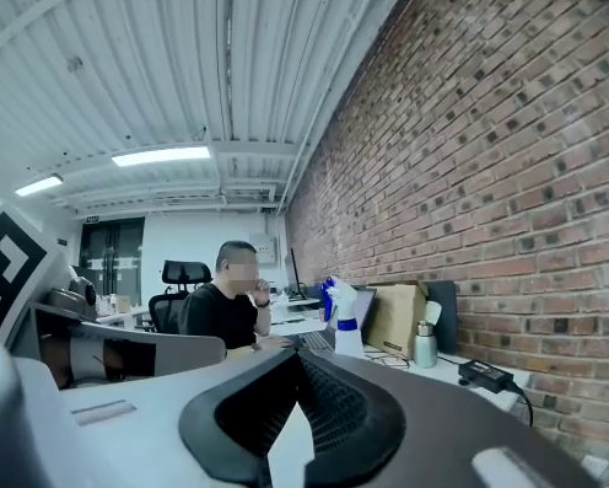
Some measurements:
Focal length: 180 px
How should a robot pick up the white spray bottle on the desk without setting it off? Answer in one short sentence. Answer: Grip it around the body, keep it upright, and avoid squeezing the trigger.
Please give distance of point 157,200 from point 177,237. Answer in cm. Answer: roughly 77.9 cm
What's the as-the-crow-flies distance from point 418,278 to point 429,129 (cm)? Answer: roughly 63.8 cm
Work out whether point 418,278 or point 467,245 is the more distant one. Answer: point 418,278
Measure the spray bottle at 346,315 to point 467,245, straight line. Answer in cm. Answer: roughly 57.2 cm
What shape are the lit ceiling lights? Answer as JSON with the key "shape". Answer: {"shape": "long rectangle"}
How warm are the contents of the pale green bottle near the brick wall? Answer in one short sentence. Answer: The photo can't show the temperature of what's inside, so I can't tell.
